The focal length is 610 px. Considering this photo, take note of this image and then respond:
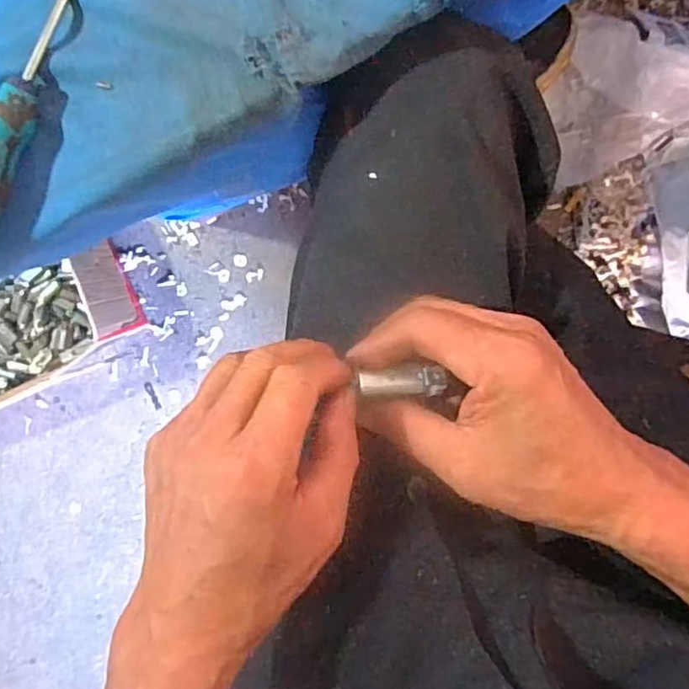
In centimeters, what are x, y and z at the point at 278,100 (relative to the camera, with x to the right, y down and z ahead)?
(-3.6, -13.2, 31.6)

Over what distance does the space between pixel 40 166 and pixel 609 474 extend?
1.063 ft

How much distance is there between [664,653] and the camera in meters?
0.291

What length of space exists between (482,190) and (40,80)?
253 mm

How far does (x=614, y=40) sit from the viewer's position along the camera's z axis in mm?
793

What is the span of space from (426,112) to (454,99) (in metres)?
0.016

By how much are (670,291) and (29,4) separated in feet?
2.633

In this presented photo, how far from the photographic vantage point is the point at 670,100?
0.784 metres

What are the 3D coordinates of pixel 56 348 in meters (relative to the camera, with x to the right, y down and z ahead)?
(-0.461, 0.005, 0.944)

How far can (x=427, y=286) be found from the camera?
0.355m

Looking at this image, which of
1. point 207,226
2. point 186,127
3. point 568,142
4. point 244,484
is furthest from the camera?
point 207,226

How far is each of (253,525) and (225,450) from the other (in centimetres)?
3.1

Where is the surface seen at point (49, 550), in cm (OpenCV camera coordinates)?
(-51.3, 35.1, 106.7)

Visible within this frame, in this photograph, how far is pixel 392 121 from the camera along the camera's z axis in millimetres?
345

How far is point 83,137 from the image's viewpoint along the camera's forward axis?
1.044 ft

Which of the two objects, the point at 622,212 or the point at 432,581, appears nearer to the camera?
the point at 432,581

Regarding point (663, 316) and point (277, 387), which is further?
point (663, 316)

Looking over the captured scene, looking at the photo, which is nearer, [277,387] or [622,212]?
[277,387]

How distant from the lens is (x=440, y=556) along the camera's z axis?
30.2 centimetres

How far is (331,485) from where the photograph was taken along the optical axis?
0.931ft

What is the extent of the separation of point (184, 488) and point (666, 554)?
0.202 m

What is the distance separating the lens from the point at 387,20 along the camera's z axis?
0.304 m

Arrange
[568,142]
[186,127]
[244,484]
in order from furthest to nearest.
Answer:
1. [568,142]
2. [186,127]
3. [244,484]
